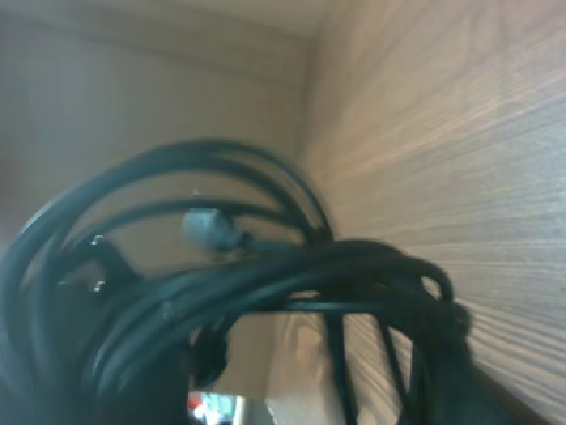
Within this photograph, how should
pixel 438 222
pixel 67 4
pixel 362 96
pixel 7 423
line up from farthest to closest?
pixel 67 4, pixel 362 96, pixel 438 222, pixel 7 423

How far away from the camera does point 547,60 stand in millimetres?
234

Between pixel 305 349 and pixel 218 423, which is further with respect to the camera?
pixel 218 423

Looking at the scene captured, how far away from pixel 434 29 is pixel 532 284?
25.9cm

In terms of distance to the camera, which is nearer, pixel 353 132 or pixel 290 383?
pixel 353 132

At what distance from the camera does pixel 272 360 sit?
85.8 cm

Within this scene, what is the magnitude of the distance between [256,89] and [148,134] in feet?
0.795

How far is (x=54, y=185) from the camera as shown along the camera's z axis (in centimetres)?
86.0

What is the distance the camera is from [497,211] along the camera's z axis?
25.9 cm

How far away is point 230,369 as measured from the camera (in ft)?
2.862

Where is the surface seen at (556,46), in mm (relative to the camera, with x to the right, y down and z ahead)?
(156, -95, 228)

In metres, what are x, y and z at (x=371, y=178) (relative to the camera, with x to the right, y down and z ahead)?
(0.101, -0.038, 0.473)

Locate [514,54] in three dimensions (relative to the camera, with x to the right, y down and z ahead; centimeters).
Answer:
(15.1, -10.3, 26.2)

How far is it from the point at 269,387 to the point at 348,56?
636 millimetres

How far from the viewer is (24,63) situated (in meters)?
0.871

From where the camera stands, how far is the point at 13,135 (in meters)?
0.863

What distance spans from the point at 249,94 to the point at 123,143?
27.3cm

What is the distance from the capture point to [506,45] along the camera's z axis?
27.2 cm

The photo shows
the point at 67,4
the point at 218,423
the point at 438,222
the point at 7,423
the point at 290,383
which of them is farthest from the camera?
the point at 218,423

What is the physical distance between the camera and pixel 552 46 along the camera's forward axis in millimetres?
231

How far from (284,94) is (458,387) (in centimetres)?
89.4

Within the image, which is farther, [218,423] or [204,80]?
[218,423]

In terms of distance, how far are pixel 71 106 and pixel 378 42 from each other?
644mm
